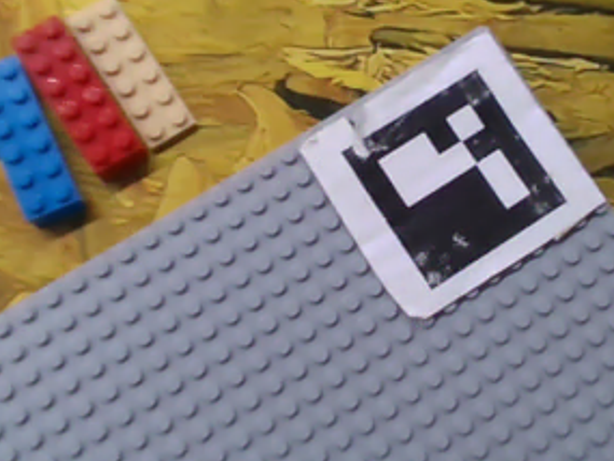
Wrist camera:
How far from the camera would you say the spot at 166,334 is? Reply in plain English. The spot at 166,334 sits about 28.9 cm away.
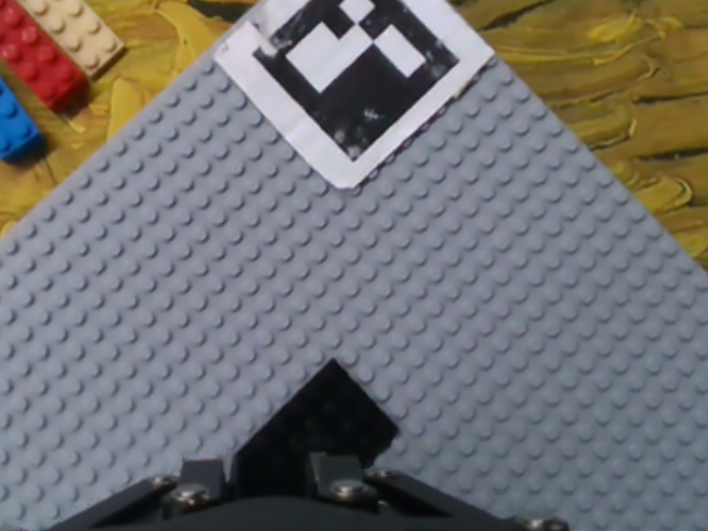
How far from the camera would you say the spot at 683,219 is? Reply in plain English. The spot at 683,219 sits about 29.6 cm away.
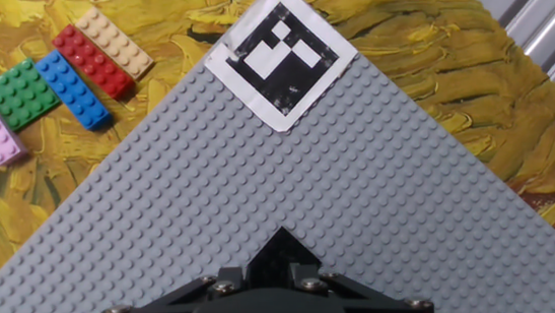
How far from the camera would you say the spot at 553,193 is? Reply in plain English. The spot at 553,193 sits about 29.0 cm away.
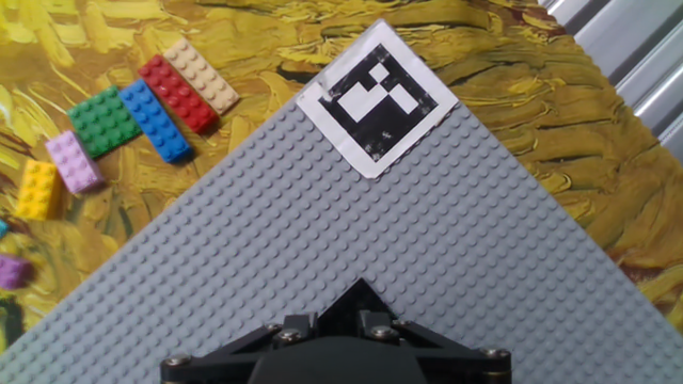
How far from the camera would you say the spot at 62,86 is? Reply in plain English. The spot at 62,86 sits about 28.3 cm away.
